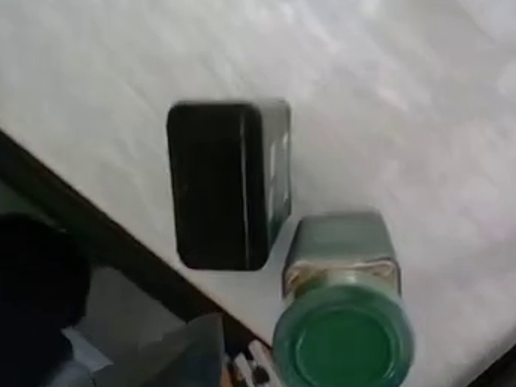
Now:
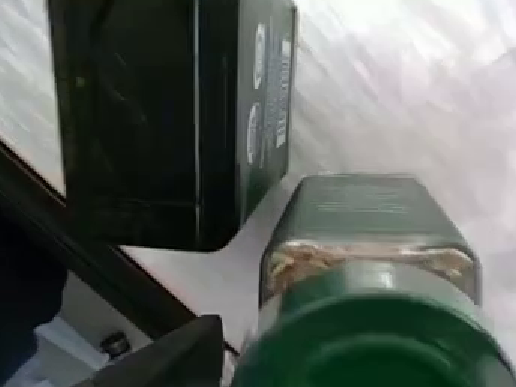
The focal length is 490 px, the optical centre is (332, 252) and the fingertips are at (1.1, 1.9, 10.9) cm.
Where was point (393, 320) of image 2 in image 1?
[349, 296]
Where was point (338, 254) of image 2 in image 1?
[322, 267]
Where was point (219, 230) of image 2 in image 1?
[258, 259]
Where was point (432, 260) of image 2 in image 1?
[374, 268]
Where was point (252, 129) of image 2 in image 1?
[271, 201]
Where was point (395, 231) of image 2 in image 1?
[354, 252]
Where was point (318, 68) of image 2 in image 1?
[305, 141]
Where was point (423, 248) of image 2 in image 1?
[369, 261]
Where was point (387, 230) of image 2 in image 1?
[350, 252]
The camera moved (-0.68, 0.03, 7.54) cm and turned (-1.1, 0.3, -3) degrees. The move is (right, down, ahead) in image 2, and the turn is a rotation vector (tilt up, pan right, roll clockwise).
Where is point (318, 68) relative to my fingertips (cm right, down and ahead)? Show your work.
In image 1: (305, 141)
Lens distortion: small
Without the rotation = (305, 141) rotated by (1.1, -0.3, 3) degrees = (308, 130)
Shift in y = 130 - 68 = 62 px
Pixels from centre = 130 - 252 = -122 px
Depth = (focal length * move down - pixels from centre * move ahead) / shift = (490 * 0.03 - (-122) * 7.54) / 62 = (14.7 - (-919.88)) / 62 = 934.58 / 62 = 15.1 cm
Right of the camera = (x - centre x) * depth / focal length = (318 - 332) * 15.1 / 490 = -0.4 cm
Down from the camera = (y - centre y) * depth / focal length = (68 - 252) * 15.1 / 490 = -5.7 cm
Offset = (right, down, depth) - fingertips = (-0.4, -5.7, 15.1) - (1.1, 1.9, 10.9) = (-1.5, -7.6, 4.2) cm
Between the fingers? no
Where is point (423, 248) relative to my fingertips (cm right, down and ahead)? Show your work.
In image 1: (369, 261)
Lens distortion: small
Without the rotation = (369, 261) rotated by (1.1, -0.3, 3) degrees = (366, 253)
Shift in x = 366 - 423 = -57 px
Pixels from centre = 366 - 332 = 34 px
Depth = (focal length * move right - pixels from centre * move ahead) / shift = (490 * (-0.68) - 34 * 7.54) / (-57) = (-333.2 - 256.36) / (-57) = -589.56 / (-57) = 10.3 cm
Right of the camera = (x - centre x) * depth / focal length = (423 - 332) * 10.3 / 490 = 1.9 cm
Down from the camera = (y - centre y) * depth / focal length = (248 - 252) * 10.3 / 490 = -0.1 cm
Offset = (right, down, depth) - fingertips = (1.9, -0.1, 10.3) - (1.1, 1.9, 10.9) = (0.8, -2.0, -0.6) cm
Between the fingers? no
